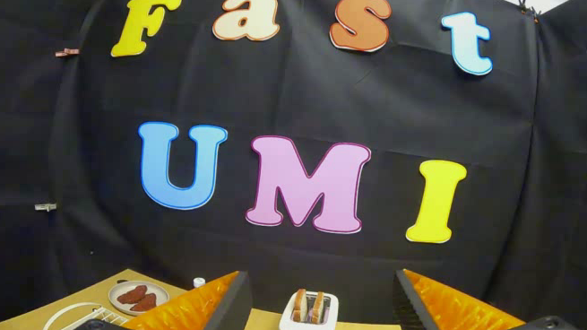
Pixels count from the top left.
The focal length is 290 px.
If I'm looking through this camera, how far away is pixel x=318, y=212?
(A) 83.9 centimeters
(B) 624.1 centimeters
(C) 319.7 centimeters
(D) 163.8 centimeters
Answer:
A
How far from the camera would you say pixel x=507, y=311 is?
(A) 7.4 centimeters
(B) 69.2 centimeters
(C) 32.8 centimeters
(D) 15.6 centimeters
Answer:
B
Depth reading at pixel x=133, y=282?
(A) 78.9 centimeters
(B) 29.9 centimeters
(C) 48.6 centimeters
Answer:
A
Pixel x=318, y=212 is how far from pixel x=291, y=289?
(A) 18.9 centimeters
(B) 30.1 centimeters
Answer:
B
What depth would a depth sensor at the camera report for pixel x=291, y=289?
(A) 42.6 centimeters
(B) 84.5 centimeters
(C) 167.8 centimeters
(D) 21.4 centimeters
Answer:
B
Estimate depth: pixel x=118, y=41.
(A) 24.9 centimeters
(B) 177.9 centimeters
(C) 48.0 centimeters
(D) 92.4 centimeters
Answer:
D
